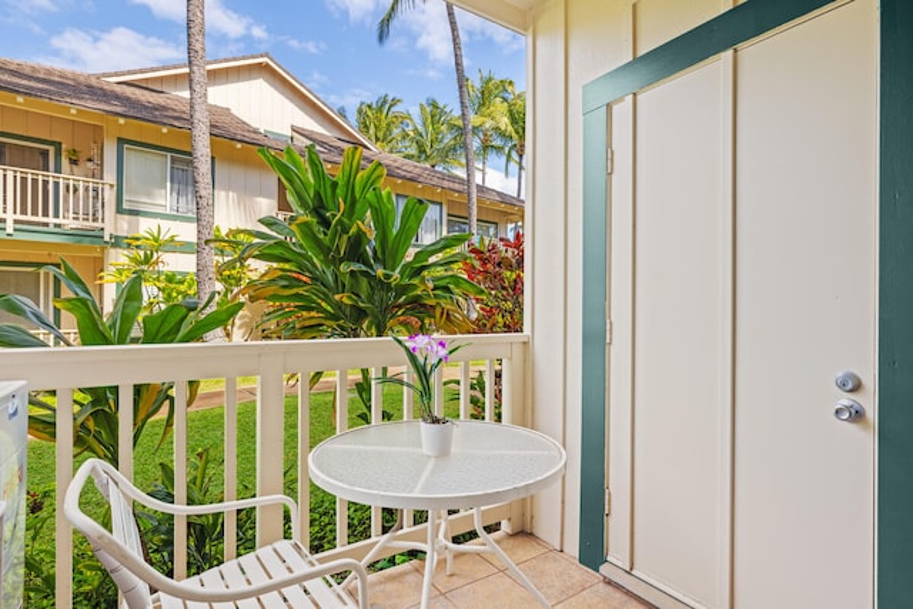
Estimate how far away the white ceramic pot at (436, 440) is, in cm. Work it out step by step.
Edges: (436, 422), (436, 456)
Real size ≈ 11.9 cm
Size in pixels = 456 − 422 = 34 px
Focal length ≈ 480 px
Depth = focal length × real size / size in pixels = 480 × 11.9 / 34 = 168.0 cm
